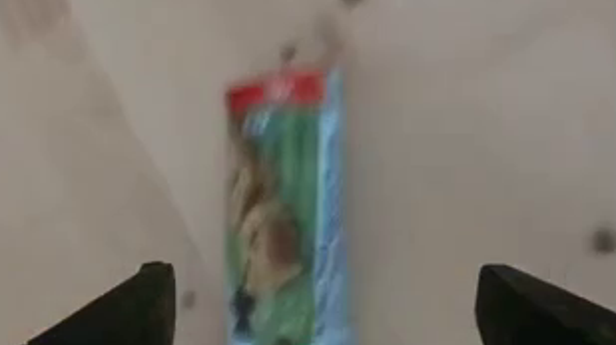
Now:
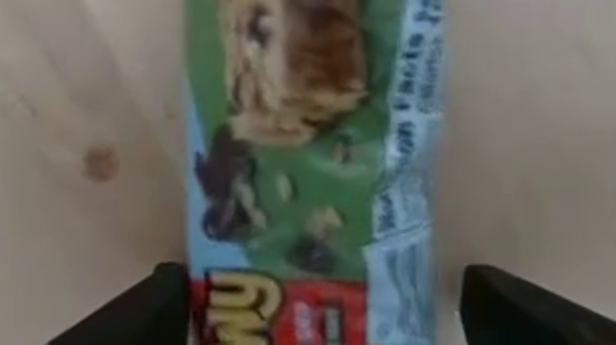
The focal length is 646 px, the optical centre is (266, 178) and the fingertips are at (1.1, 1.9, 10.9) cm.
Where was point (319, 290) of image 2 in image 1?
out of view
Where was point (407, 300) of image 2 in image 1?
out of view
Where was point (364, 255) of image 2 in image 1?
out of view
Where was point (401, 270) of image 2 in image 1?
out of view
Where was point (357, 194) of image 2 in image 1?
[304, 317]
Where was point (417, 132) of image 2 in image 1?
[328, 288]
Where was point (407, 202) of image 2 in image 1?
[330, 321]
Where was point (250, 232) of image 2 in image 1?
[254, 336]
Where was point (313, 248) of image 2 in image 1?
[284, 343]
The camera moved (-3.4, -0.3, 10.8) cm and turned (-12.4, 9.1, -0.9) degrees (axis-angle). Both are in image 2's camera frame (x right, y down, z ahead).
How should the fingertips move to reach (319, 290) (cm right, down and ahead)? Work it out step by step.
Match in image 1: out of view, so can't triangulate
Depth by eye ≈ 9.7 cm
Right of the camera = (x − centre x) × depth / focal length = (319 − 266) × 9.7 / 646 = 0.8 cm
Down from the camera = (y − centre y) × depth / focal length = (290 − 178) × 9.7 / 646 = 1.7 cm
Offset = (right, down, depth) − fingertips = (0.8, 1.7, 9.7) − (1.1, 1.9, 10.9) = (-0.3, -0.2, -1.2) cm
Is that point where the fingertips would close? yes
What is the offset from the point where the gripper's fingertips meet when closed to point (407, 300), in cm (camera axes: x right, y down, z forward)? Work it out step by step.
Match in image 1: out of view, so can't triangulate
Depth by eye ≈ 10.0 cm
Right of the camera = (x − centre x) × depth / focal length = (407 − 266) × 10.0 / 646 = 2.2 cm
Down from the camera = (y − centre y) × depth / focal length = (300 − 178) × 10.0 / 646 = 1.9 cm
Offset = (right, down, depth) − fingertips = (2.2, 1.9, 10.0) − (1.1, 1.9, 10.9) = (1.1, 0.0, -0.9) cm
Is that point where the fingertips would close? yes
